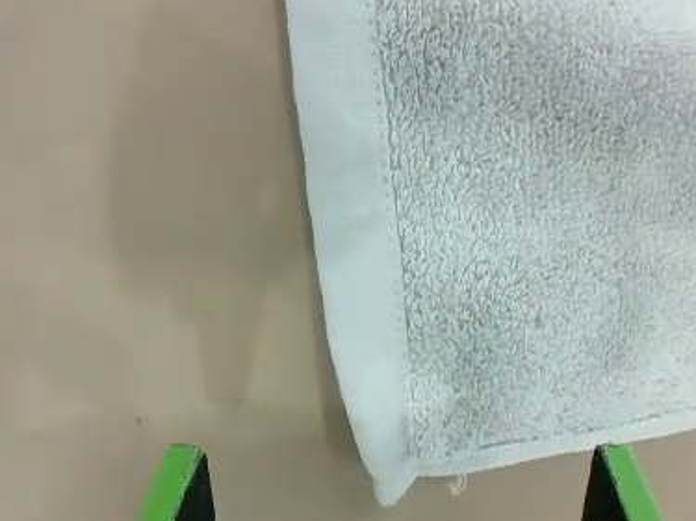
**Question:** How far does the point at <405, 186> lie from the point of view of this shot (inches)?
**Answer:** 5.7 in

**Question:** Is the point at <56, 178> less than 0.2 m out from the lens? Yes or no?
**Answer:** yes

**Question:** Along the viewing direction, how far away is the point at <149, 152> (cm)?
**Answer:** 13.7 cm

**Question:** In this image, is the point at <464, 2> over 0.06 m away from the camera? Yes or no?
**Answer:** yes

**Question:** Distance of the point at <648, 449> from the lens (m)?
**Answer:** 0.179 m

